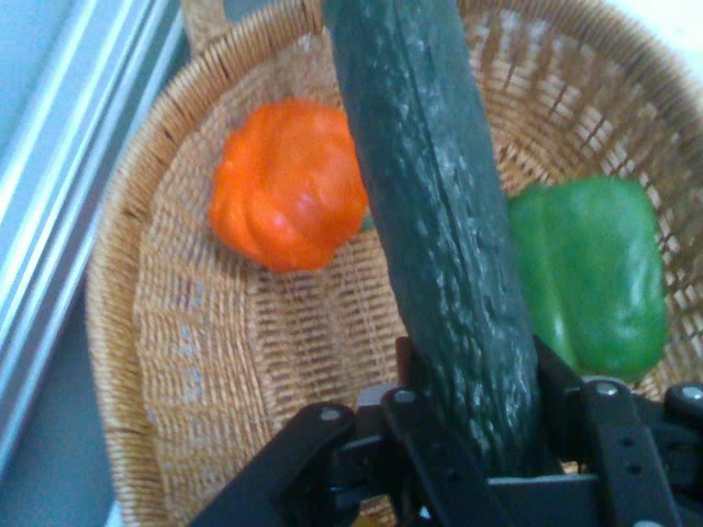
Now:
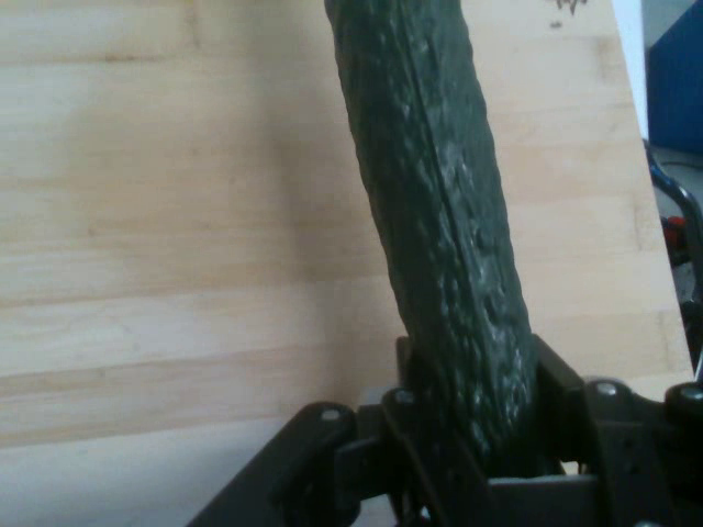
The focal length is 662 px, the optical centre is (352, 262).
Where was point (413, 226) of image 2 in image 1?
moved
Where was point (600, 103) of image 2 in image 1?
out of view
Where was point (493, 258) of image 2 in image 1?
moved
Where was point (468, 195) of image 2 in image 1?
moved
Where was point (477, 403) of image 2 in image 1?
moved
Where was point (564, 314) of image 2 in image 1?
out of view
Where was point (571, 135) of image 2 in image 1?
out of view
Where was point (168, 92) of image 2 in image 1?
out of view
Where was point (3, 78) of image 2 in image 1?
out of view
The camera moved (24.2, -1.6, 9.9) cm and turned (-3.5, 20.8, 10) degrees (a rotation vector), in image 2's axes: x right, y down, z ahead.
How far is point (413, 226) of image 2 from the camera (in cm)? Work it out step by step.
Same point in image 1: it moved, so can't triangulate
Depth ≈ 15.7 cm
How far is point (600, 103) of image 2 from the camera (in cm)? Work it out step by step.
Same point in image 1: out of view, so can't triangulate
Depth ≈ 27.3 cm
